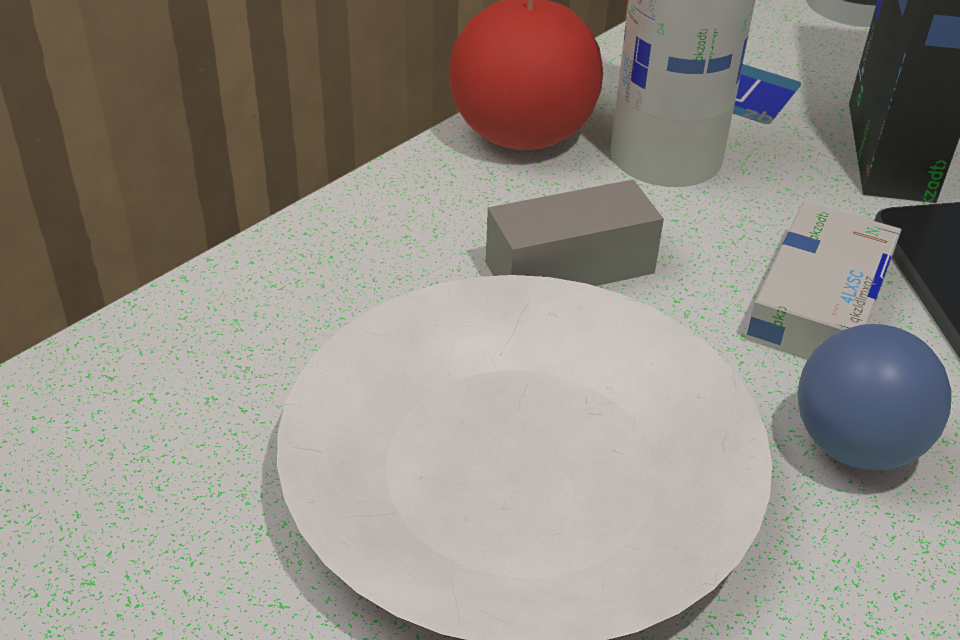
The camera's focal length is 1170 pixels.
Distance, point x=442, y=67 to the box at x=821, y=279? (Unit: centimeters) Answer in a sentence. My estimate is 75.2 cm.
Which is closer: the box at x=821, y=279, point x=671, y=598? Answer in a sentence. I'd say point x=671, y=598.
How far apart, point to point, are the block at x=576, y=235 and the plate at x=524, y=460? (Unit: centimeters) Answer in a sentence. The distance is about 11.4 cm.
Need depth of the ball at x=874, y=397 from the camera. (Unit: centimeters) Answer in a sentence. Its depth is about 42.8 cm.
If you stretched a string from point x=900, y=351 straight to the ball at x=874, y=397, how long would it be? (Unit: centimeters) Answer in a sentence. That's roughly 2.1 cm.
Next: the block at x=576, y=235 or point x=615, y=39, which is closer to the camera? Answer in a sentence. Pretty sure it's the block at x=576, y=235.
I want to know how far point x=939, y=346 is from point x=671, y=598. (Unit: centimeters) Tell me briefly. Around 20.6 cm.
